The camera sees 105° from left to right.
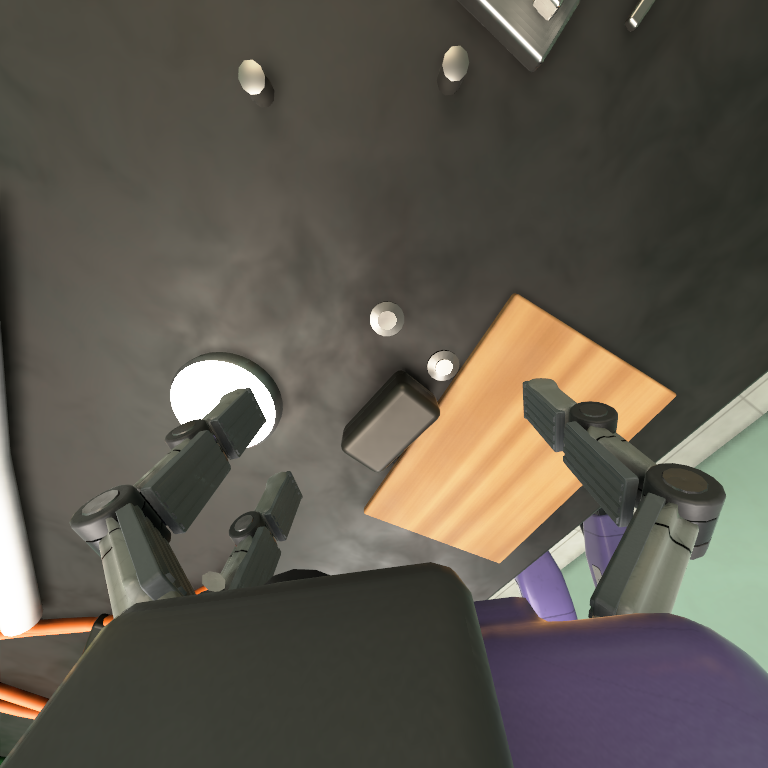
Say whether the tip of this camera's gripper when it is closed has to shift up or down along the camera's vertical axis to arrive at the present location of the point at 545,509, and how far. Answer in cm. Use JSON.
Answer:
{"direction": "down", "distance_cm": 12.6}

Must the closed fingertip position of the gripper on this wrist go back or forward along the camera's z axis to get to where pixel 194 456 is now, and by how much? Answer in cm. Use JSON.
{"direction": "back", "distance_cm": 5.1}

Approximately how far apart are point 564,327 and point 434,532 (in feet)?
0.88

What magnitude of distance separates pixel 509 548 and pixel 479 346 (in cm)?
27.4

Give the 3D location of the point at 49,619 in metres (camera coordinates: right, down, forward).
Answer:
(-0.479, 0.337, 0.421)

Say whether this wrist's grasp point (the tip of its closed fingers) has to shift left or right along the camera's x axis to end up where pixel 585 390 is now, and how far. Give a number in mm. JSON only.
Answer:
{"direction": "right", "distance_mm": 185}

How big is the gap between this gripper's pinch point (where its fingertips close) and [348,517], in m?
0.25

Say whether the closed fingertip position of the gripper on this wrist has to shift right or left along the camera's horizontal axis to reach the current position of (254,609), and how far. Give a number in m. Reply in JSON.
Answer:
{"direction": "left", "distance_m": 0.016}

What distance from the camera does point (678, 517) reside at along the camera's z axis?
0.239ft

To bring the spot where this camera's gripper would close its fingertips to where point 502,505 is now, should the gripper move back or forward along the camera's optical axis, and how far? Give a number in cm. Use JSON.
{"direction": "forward", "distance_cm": 18.6}

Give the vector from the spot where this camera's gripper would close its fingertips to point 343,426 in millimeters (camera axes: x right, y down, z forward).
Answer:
(-47, 23, 148)

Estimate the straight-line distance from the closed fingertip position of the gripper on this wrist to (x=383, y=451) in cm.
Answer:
12.0

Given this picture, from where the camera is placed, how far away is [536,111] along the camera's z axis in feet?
0.65

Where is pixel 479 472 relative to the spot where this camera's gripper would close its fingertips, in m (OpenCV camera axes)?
(0.097, 0.075, 0.165)

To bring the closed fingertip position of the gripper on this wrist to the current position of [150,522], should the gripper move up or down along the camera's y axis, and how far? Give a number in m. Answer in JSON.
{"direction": "down", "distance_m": 0.018}

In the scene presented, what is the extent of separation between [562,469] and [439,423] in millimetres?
151

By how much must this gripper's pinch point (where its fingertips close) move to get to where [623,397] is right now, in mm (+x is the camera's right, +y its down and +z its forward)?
(224, -8, 130)

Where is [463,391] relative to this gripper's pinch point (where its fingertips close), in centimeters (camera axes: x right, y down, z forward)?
(6.9, -1.4, 12.3)

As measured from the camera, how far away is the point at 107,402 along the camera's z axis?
0.28 meters

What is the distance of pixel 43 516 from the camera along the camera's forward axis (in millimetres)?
343
